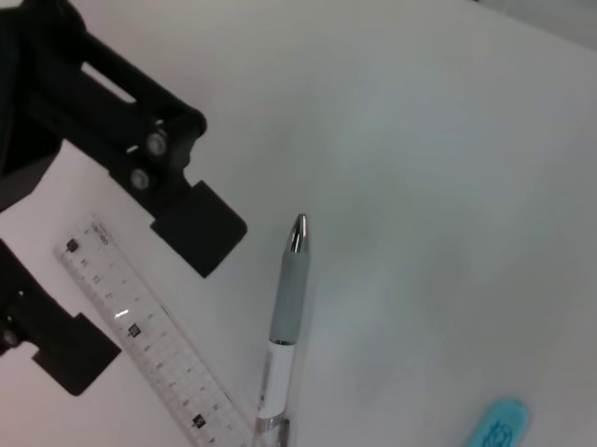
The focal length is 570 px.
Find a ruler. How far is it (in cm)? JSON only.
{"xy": [198, 402], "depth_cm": 26.0}
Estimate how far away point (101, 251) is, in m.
0.268
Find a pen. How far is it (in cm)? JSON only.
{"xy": [270, 426], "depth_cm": 25.0}
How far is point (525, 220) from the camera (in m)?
0.231
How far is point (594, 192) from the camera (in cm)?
22.6
